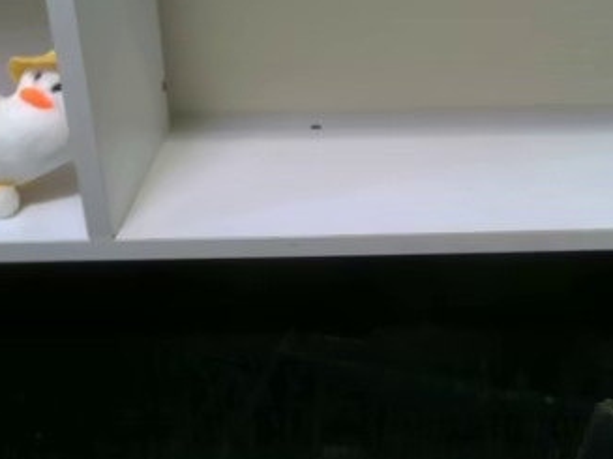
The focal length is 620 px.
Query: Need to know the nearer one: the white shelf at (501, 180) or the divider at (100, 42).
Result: the divider
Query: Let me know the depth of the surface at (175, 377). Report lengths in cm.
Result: 35.8 centimetres
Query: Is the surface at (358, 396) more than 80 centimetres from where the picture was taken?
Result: no
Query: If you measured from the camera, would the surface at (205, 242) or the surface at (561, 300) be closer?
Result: the surface at (205, 242)
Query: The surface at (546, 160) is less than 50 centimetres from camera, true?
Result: yes
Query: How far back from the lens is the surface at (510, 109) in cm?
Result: 47.3 centimetres
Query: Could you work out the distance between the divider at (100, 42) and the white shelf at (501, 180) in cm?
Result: 23.7 centimetres
